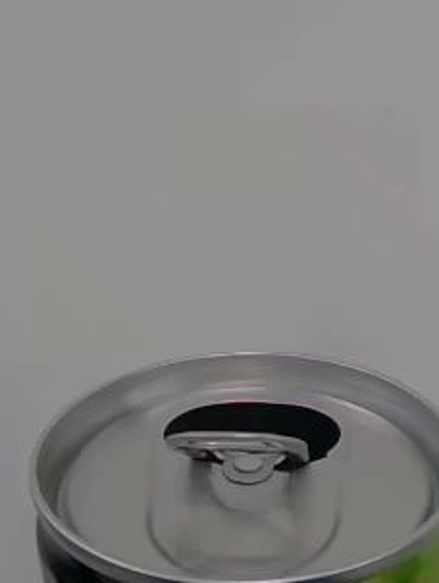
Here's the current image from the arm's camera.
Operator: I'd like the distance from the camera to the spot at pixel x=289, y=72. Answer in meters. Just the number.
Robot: 0.227
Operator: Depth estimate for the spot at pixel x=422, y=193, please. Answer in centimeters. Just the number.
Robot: 22.4
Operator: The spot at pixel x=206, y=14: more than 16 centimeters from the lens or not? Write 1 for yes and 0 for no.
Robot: 1
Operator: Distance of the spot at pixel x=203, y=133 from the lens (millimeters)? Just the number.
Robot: 233
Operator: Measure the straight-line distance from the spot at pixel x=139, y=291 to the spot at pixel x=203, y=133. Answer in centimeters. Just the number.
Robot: 5.3
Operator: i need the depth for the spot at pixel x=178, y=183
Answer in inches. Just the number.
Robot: 9.3
